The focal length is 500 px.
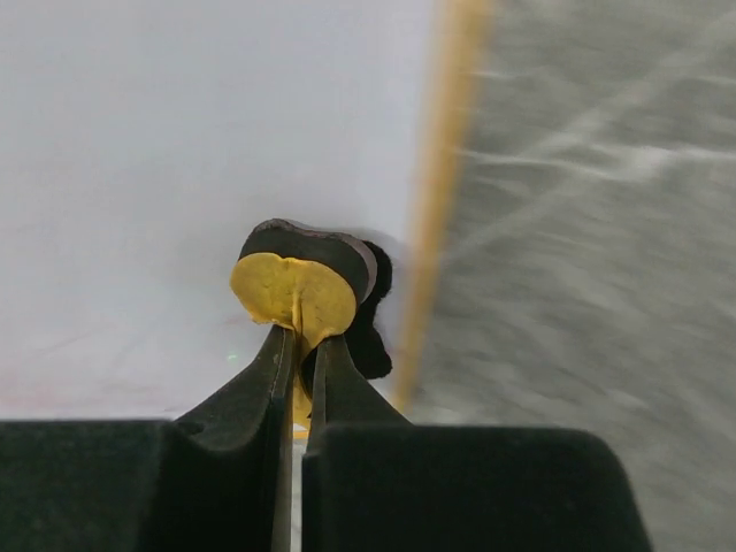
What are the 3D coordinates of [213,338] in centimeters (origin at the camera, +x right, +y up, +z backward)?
(-7.3, -2.9, -23.0)

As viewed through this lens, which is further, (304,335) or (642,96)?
(642,96)

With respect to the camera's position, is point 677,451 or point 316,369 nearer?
point 316,369

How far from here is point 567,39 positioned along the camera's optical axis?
0.212 metres

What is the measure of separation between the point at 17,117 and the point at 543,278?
0.807ft

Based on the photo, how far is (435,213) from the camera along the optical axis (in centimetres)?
22.1

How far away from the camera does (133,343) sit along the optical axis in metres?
0.231

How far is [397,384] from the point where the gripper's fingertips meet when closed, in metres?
0.092

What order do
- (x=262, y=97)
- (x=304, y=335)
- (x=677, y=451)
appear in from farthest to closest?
(x=677, y=451)
(x=262, y=97)
(x=304, y=335)

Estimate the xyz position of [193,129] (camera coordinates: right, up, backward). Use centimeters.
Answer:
(-7.7, 6.4, -21.2)

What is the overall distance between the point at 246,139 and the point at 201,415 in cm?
16.1

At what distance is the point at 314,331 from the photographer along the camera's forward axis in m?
0.126

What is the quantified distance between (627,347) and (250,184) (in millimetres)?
180

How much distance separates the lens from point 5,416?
0.774 ft

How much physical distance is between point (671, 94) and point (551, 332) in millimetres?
110

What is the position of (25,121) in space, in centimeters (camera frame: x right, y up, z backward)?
(-15.5, 7.0, -21.3)

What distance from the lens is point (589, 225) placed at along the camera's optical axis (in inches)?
8.67

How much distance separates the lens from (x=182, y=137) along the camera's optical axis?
21.3cm

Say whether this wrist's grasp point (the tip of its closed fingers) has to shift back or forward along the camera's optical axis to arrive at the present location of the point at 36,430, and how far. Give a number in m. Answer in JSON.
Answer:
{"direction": "back", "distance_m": 0.117}

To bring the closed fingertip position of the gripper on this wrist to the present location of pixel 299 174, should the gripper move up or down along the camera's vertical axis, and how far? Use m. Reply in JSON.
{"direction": "up", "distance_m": 0.062}

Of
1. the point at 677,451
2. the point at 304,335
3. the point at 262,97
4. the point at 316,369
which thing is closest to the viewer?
the point at 316,369

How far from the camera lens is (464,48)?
0.696 ft

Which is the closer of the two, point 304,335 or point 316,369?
point 316,369

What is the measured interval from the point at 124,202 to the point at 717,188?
0.256 meters

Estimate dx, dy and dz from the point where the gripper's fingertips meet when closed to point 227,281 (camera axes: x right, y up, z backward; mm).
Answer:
(-48, 16, -76)

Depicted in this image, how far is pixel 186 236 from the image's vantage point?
222 mm

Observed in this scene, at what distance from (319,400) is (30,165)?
0.208 meters
